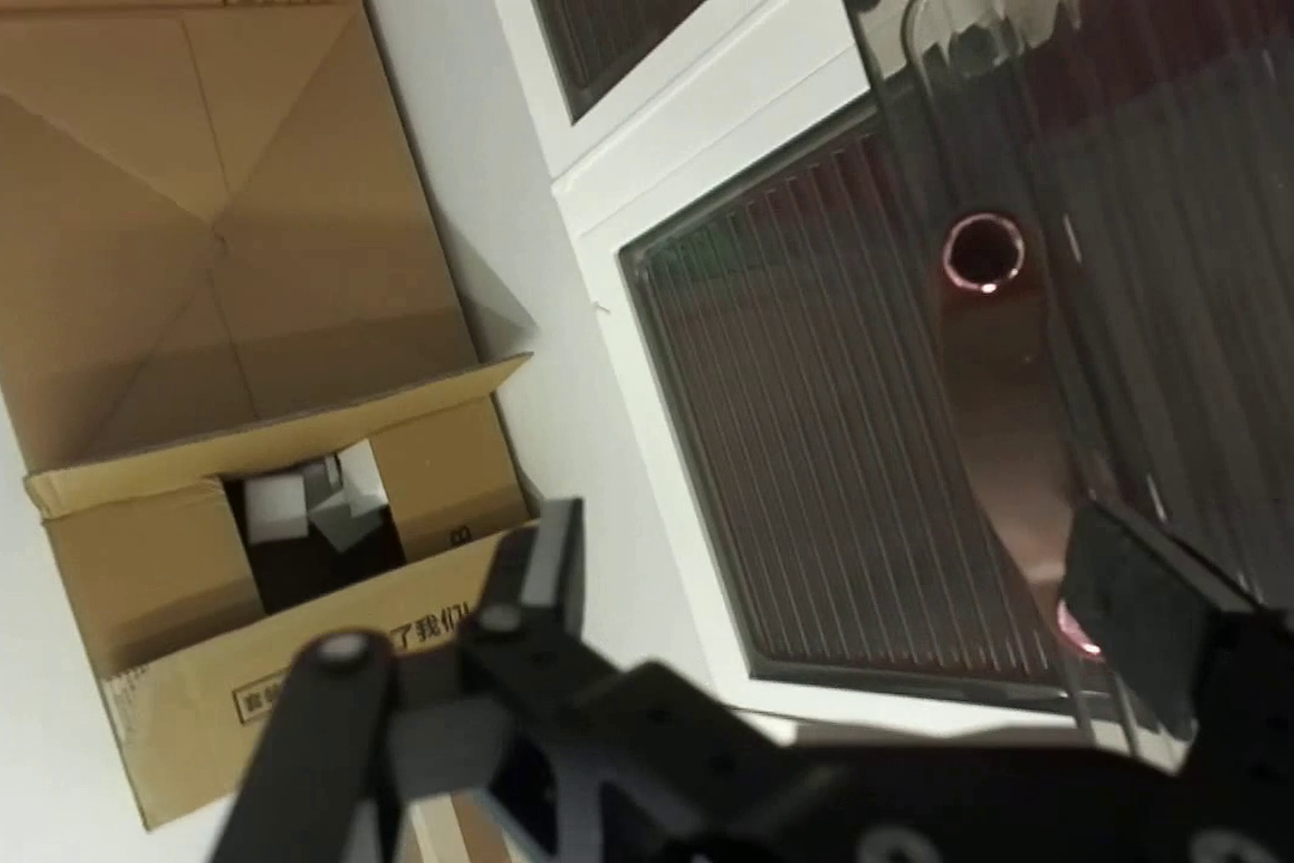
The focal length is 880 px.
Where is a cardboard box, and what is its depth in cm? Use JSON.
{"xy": [189, 651], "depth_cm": 100.4}
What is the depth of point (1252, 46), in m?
0.21
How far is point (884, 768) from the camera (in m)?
0.09
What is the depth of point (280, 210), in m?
1.17
